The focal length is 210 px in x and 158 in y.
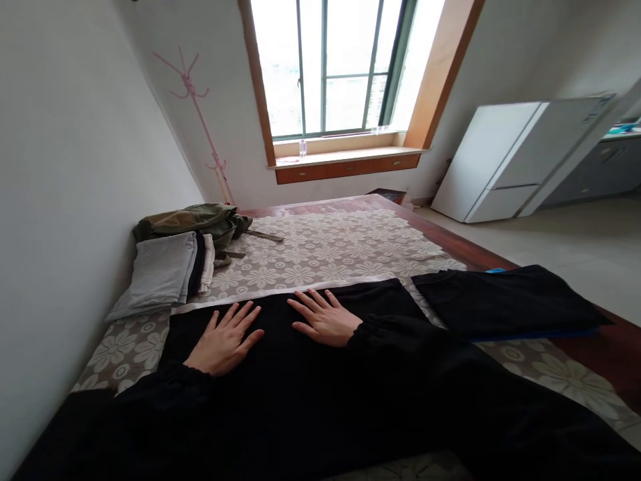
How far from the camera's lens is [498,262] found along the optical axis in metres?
0.661

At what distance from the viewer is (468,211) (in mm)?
2345

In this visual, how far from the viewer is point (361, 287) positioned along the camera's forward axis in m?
0.525

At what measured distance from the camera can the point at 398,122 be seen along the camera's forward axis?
2412 mm

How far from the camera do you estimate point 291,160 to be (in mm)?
1999

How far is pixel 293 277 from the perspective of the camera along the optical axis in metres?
0.559

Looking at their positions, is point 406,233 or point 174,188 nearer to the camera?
point 406,233

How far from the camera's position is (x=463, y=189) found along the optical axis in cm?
231.2

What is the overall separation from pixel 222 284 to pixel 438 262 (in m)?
0.602

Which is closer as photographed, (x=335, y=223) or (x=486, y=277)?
(x=486, y=277)

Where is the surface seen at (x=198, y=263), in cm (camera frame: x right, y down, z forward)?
(-33.9, 8.4, 53.2)

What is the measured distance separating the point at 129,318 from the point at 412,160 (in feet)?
8.759

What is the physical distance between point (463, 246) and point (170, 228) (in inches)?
36.32

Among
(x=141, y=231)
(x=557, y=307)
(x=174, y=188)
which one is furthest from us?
(x=174, y=188)

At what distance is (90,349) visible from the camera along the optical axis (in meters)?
0.369

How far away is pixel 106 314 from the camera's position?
1.362ft

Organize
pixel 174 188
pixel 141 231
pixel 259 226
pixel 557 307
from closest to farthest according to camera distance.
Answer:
pixel 557 307 < pixel 141 231 < pixel 259 226 < pixel 174 188

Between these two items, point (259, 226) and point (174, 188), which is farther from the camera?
point (174, 188)

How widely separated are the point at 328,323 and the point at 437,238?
552 mm

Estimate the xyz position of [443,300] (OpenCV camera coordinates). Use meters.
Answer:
(0.249, 0.165, 0.482)

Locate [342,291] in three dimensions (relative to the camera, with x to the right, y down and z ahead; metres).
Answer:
(0.047, 0.161, 0.508)

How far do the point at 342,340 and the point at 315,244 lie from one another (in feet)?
1.292

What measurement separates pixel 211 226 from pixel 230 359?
1.705 ft
